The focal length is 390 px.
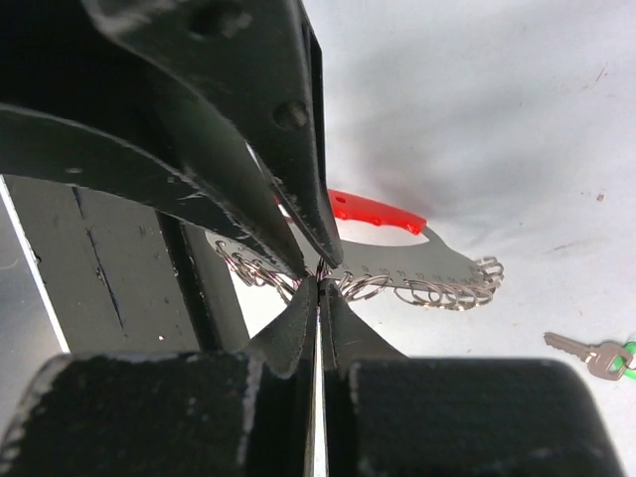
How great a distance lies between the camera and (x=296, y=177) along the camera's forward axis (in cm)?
9.9

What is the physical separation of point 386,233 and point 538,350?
0.421 ft

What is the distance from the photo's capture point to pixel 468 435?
30mm

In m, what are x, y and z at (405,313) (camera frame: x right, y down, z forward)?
(0.058, 0.050, 0.269)

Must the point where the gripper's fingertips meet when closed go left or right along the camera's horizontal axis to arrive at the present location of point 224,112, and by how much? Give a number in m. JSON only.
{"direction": "left", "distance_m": 0.017}

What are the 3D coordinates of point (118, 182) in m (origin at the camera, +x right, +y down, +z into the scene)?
(-0.044, -0.013, 0.084)

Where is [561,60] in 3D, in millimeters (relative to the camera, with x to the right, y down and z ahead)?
(136, -103, 219)

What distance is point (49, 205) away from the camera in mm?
297

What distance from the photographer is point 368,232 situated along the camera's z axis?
0.267 metres

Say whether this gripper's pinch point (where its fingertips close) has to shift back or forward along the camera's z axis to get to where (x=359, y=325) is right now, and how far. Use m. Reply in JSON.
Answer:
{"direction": "back", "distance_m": 0.054}

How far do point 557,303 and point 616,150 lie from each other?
98mm

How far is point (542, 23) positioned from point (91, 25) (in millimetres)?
239

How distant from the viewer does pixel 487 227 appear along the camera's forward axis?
0.809ft

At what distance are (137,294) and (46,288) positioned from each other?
8.3 centimetres

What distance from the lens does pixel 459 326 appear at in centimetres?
26.4

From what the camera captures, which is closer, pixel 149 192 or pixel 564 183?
pixel 149 192

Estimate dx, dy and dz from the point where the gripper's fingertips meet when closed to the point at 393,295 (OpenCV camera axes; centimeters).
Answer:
(5.0, 2.1, 11.9)

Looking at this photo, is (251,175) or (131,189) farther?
(251,175)

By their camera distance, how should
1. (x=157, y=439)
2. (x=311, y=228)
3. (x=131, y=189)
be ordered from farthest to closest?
(x=311, y=228) → (x=131, y=189) → (x=157, y=439)

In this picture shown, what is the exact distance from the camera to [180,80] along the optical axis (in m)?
0.061

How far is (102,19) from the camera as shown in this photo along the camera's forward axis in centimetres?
4.5

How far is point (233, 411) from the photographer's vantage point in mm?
32

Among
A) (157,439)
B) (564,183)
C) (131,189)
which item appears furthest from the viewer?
(564,183)

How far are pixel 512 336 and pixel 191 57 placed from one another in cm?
26.6

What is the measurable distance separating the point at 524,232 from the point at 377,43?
14.8cm

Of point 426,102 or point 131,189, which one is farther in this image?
point 426,102

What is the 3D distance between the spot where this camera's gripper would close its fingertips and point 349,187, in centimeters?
12.1
